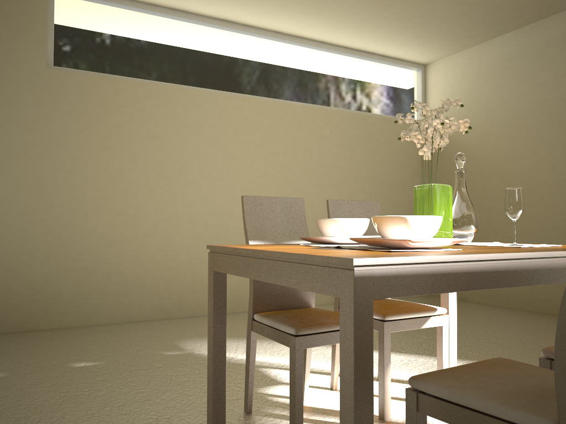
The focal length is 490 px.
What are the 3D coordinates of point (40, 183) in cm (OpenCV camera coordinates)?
(-203, -24, 409)

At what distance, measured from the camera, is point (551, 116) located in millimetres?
4895

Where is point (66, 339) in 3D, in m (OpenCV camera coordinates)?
(-1.66, 0.98, 3.77)

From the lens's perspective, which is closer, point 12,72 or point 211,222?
point 12,72

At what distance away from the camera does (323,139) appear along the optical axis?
5.49 metres

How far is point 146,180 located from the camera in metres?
4.52

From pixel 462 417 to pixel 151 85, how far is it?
4.14 metres

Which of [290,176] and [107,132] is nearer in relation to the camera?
[107,132]

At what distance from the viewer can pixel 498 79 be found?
545cm

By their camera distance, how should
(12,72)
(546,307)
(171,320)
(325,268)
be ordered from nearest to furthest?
1. (325,268)
2. (12,72)
3. (171,320)
4. (546,307)

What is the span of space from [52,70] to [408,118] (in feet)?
11.0

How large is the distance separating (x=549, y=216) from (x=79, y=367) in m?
4.44

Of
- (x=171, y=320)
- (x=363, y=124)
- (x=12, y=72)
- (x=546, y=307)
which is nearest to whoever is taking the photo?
(x=12, y=72)

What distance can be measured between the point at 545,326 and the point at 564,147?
1.76 meters

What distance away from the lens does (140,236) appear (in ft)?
14.7

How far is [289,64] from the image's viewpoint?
544 centimetres

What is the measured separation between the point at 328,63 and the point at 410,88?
1.29m

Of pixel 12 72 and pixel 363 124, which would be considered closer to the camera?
pixel 12 72

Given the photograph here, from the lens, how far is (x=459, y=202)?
2265mm

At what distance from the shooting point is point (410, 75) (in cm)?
632

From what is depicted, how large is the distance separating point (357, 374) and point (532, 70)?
195 inches

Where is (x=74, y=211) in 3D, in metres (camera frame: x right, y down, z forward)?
(-1.79, -0.01, 4.22)

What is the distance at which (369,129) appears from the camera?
5813mm
